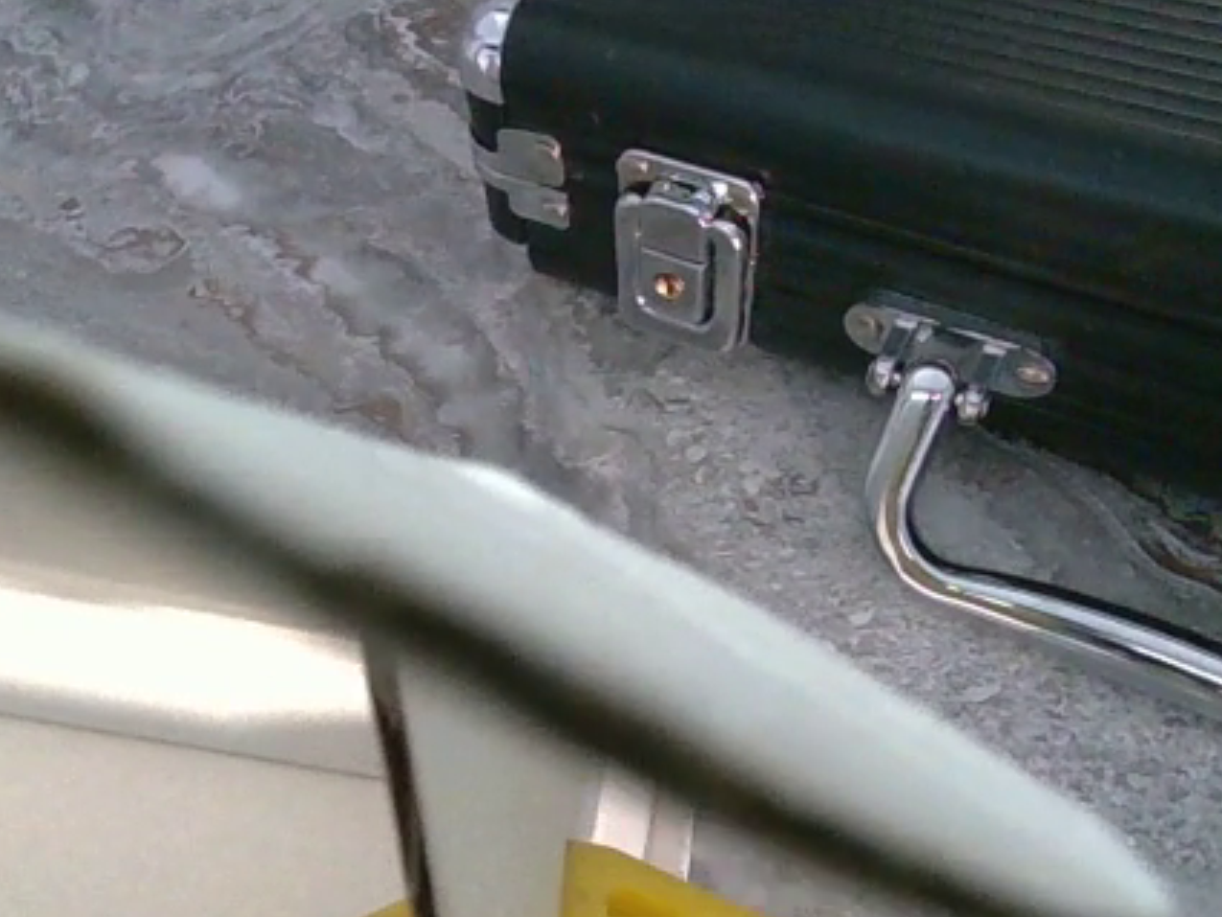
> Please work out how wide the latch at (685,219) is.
Close to 26 mm.
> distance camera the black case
The camera is 173 mm from the black case.
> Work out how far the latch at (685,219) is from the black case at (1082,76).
I get 65 mm.
